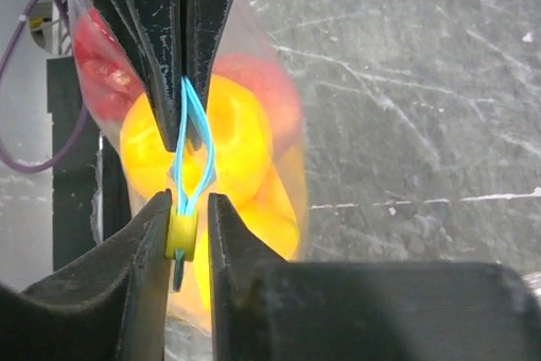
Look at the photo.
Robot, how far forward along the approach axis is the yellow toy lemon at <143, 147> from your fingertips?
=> 55mm
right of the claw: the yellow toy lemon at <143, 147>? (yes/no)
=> No
